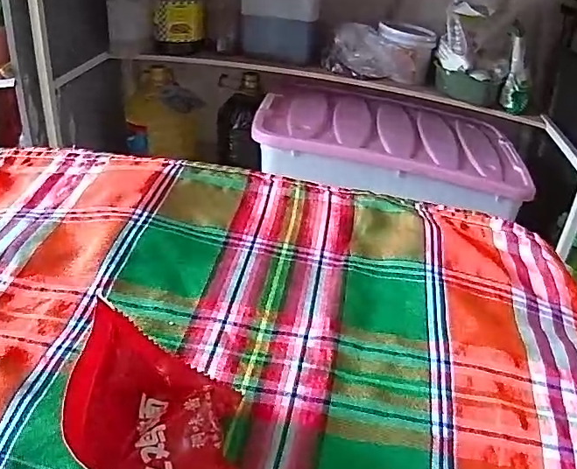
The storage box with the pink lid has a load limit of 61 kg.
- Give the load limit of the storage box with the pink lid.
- The load limit of the box is 61 kg.
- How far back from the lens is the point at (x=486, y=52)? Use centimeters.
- Around 104.1 centimetres.
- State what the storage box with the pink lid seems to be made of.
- Plastic
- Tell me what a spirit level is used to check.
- A spirit level is used to check whether a surface is perfectly horizontal or vertical.
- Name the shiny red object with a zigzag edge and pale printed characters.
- A food packet
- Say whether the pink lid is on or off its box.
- The pink lid is on the box.
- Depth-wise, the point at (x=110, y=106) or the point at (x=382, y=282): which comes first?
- The point at (x=382, y=282).
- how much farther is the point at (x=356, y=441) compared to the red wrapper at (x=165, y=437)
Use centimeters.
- Around 2.8 centimetres.
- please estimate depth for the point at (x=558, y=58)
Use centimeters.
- Around 109.8 centimetres.
